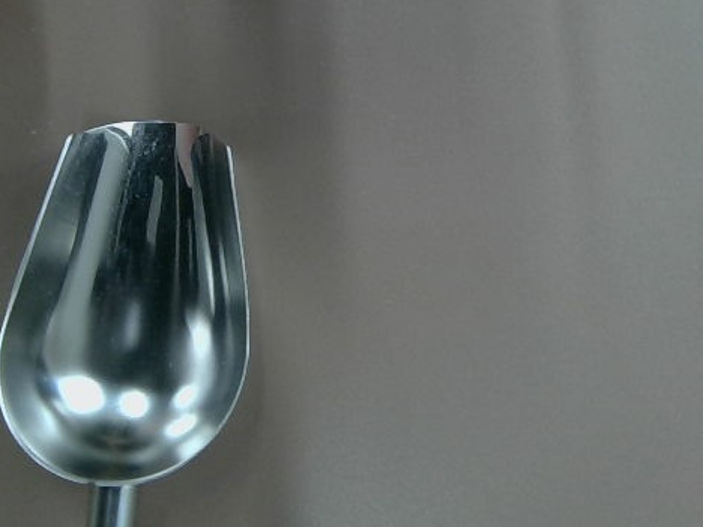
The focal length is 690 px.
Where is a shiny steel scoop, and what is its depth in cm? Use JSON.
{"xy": [122, 353], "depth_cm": 27.4}
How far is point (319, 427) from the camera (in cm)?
30.5
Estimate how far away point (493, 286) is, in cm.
30.9
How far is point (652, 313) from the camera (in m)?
0.31
